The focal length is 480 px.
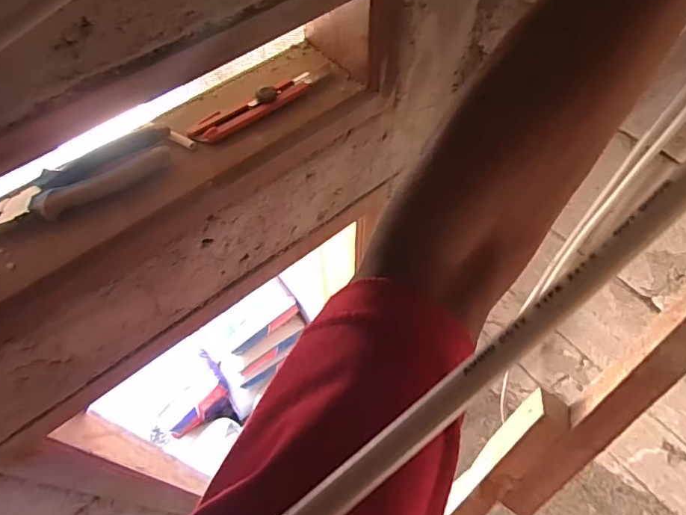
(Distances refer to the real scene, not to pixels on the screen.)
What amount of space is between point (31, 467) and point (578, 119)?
71.7cm

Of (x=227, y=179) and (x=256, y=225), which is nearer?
(x=227, y=179)

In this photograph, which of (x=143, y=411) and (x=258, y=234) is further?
(x=143, y=411)

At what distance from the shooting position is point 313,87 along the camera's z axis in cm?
50.2

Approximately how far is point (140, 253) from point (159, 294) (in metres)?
0.076

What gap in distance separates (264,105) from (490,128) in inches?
13.12

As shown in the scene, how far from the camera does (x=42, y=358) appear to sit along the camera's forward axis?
0.465 metres

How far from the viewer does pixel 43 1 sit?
228 millimetres

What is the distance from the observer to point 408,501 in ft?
0.554

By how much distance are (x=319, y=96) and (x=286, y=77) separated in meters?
0.048

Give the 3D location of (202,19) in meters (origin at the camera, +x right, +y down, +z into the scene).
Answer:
(-0.098, -0.165, 0.307)

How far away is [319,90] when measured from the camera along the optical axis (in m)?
0.503

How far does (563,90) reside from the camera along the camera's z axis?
0.192 metres

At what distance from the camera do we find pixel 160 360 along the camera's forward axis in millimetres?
1004

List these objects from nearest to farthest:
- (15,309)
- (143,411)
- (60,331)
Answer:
1. (15,309)
2. (60,331)
3. (143,411)

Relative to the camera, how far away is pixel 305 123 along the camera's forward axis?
0.485 m

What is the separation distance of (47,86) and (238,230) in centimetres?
26.8

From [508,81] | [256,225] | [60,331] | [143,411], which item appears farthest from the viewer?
[143,411]

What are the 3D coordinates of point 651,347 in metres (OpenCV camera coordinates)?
(0.310, 0.086, 0.527)

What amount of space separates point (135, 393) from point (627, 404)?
83.7cm

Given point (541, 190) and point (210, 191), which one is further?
point (210, 191)

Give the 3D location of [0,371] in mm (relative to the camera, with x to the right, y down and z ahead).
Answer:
(-318, 104, 435)

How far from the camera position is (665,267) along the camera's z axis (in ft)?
1.880
